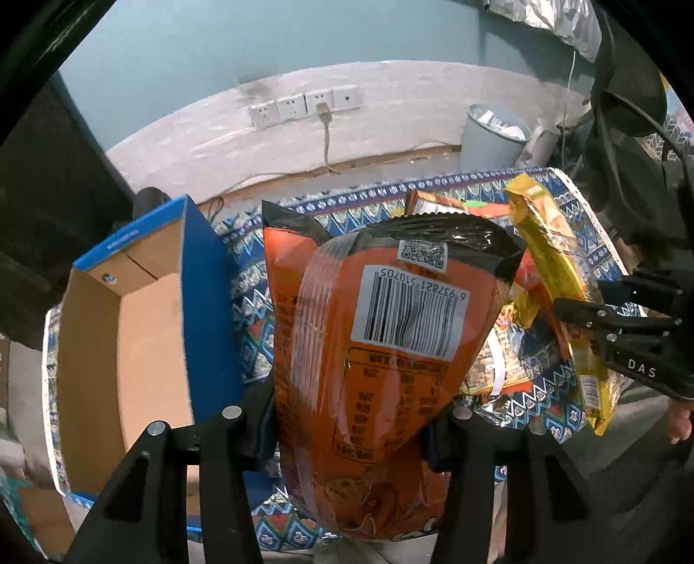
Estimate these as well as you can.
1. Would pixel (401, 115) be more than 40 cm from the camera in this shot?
yes
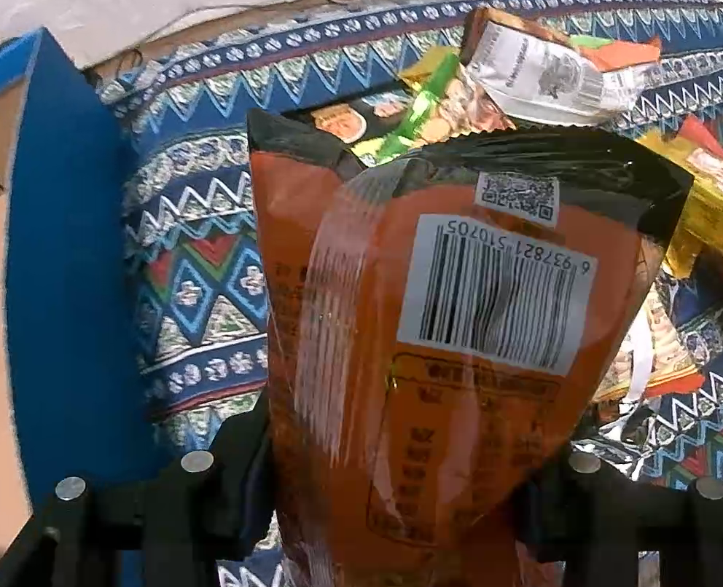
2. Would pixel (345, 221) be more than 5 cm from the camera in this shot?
yes
